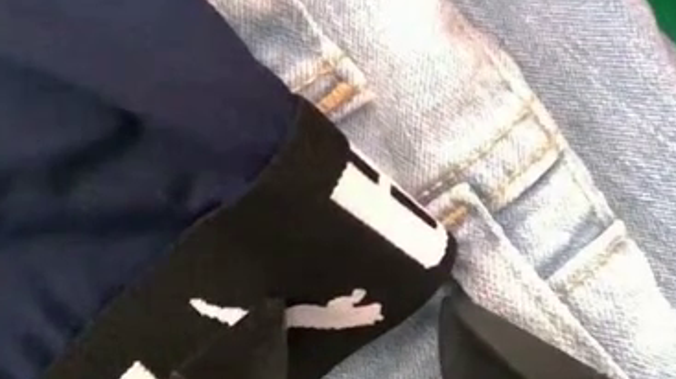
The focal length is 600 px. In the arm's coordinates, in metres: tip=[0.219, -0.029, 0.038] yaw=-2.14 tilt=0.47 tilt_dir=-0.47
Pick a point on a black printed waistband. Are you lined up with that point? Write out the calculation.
Black printed waistband: pixel (339, 254)
Going straight down, the gripper lands at: (357, 339)
Error right in the image ≈ -0.002 m
Error up in the image ≈ 0.015 m
Image right, in the arm's axes = (cos(yaw), sin(yaw)) = (cos(-2.14), sin(-2.14)) = (-0.539, -0.842)
Image up, in the arm's axes = (-sin(yaw), cos(yaw)) = (0.842, -0.539)
Move = error right × image right + error up × image up = -0.002 × (-0.539, -0.842) + 0.015 × (0.842, -0.539) = (0.014, -0.006) m
Goal = tip + move = (0.219, -0.029) + (0.014, -0.006) = (0.233, -0.035) m
Distance to move = √(0.014² + (-0.006)²) = 0.015 m
Lined up (within 0.02 m)? 0.015 < 0.02, so yes
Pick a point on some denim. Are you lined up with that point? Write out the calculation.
Denim: pixel (579, 199)
Going straight down, the gripper lands at: (357, 339)
Error right in the image ≈ 0.043 m
Error up in the image ≈ 0.027 m
Image right, in the arm's axes = (cos(yaw), sin(yaw)) = (cos(-2.14), sin(-2.14)) = (-0.539, -0.842)
Image up, in the arm's axes = (-sin(yaw), cos(yaw)) = (0.842, -0.539)
Move = error right × image right + error up × image up = 0.043 × (-0.539, -0.842) + 0.027 × (0.842, -0.539) = (0.000, -0.051) m
Goal = tip + move = (0.219, -0.029) + (0.000, -0.051) = (0.219, -0.080) m
Distance to move = √(0.000² + (-0.051)²) = 0.051 m
Lined up (within 0.02 m)? 0.051 ≥ 0.02, so no
